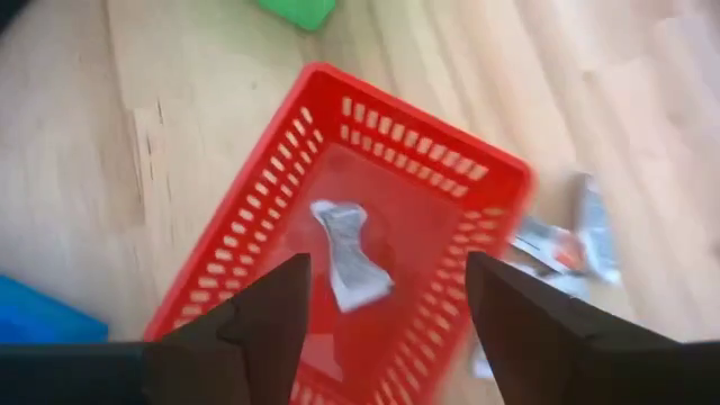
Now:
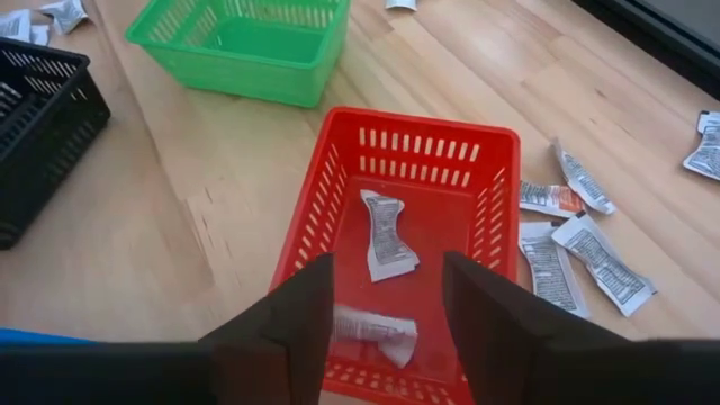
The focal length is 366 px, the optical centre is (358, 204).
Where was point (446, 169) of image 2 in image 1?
[439, 173]
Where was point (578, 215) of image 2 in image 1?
[573, 274]
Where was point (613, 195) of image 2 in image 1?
[625, 263]
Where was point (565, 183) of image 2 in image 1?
[575, 230]
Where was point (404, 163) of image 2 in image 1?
[391, 150]
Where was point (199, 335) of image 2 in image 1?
[117, 277]
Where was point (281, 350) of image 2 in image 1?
on the gripper
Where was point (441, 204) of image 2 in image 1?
[422, 208]
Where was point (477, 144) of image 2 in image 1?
[482, 166]
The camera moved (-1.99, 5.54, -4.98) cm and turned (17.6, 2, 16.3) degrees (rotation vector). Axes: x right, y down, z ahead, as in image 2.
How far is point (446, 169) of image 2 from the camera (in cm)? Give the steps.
Same point in image 1: (439, 173)
Lens distortion: small
Corrected for the turn = (439, 173) rotated by (-17.6, -2, -16.3) degrees = (431, 265)
Parallax in y = 265 - 169 = 96 px
Pixels from centre = 265 - 204 = 61 px
Depth = (focal length * move down - pixels from centre * move ahead) / parallax = (366 * 5.54 - 61 * (-4.98)) / 96 = (2027.64 - (-303.78)) / 96 = 2331.42 / 96 = 24.3 cm
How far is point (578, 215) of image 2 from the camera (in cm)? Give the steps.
Same point in image 1: (573, 274)
Lens distortion: small
Corrected for the turn = (573, 274) rotated by (-17.6, -2, -16.3) degrees = (601, 328)
Parallax in y = 328 - 215 = 113 px
Pixels from centre = 328 - 204 = 124 px
Depth = (focal length * move down - pixels from centre * move ahead) / parallax = (366 * 5.54 - 124 * (-4.98)) / 113 = (2027.64 - (-617.52)) / 113 = 2645.16 / 113 = 23.4 cm
